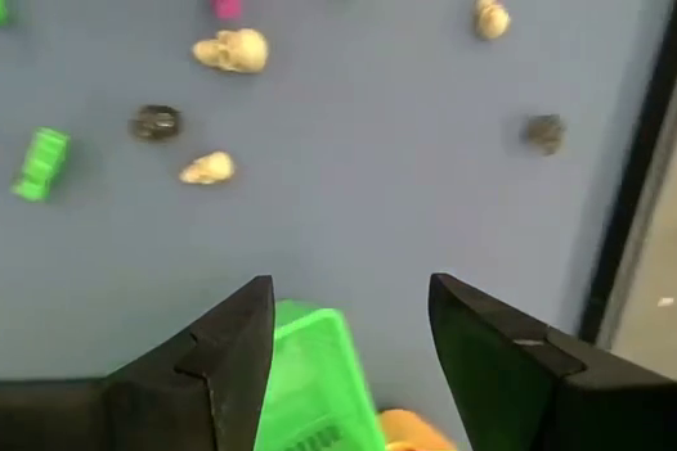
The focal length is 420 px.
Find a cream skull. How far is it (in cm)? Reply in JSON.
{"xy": [233, 52], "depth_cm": 19.8}
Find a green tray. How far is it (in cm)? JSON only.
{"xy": [319, 428], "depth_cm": 26.2}
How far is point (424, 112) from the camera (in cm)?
25.2
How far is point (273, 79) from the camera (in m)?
0.222
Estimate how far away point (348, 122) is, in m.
0.239
